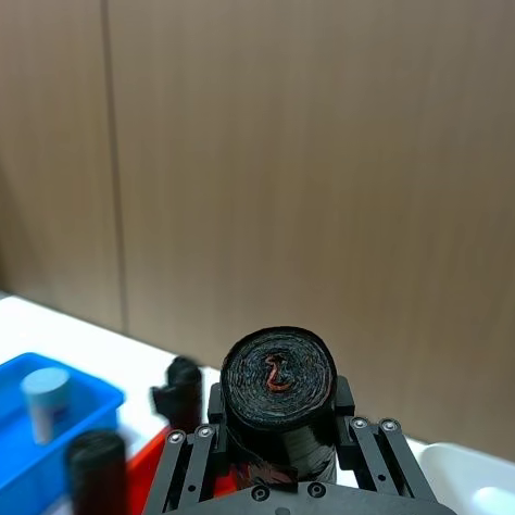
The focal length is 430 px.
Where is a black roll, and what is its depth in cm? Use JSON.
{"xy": [279, 372], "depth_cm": 14.2}
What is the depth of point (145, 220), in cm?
65.3
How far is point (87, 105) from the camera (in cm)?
63.2
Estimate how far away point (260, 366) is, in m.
0.14
